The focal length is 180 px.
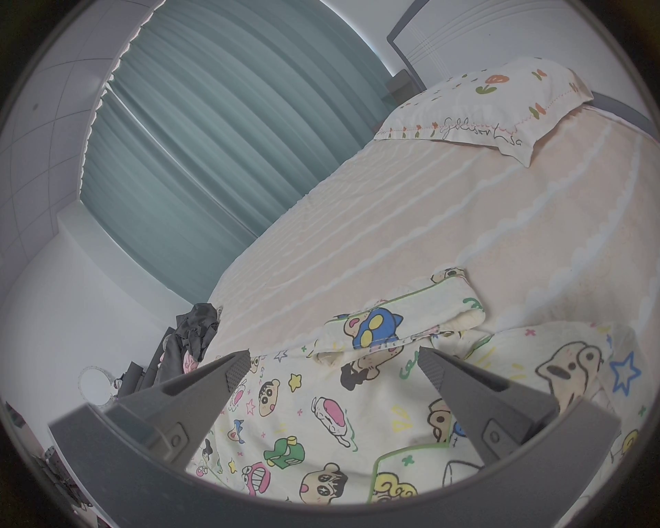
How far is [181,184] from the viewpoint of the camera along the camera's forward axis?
1190 mm

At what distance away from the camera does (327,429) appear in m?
0.13

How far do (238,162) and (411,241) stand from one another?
145.5 centimetres

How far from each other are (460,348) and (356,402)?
9.2 cm

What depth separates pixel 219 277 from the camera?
1.86 m

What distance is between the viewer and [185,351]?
51.0 centimetres

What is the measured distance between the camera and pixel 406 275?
0.618 feet

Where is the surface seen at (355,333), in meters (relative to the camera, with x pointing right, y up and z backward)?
(0.021, -0.057, -0.141)

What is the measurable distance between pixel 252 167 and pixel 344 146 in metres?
0.71

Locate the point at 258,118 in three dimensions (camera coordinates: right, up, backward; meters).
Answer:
(-0.503, 1.034, -0.988)

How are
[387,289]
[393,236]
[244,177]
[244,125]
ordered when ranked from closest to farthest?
1. [387,289]
2. [393,236]
3. [244,125]
4. [244,177]

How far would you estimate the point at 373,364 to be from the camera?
0.403 ft

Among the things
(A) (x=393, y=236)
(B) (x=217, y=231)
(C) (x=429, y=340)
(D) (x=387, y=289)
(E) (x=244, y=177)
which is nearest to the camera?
(C) (x=429, y=340)

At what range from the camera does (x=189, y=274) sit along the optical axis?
5.931 ft

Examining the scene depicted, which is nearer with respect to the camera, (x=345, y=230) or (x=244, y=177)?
(x=345, y=230)

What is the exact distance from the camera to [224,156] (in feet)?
3.67

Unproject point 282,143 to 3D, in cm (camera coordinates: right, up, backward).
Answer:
(-34.2, 87.9, -111.4)

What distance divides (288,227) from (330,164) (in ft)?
2.57

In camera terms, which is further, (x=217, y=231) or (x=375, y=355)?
(x=217, y=231)

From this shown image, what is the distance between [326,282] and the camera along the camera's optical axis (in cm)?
29.2

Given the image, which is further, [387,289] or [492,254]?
[387,289]

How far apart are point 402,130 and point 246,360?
2.418 ft

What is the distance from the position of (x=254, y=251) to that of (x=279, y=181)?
2.142 ft
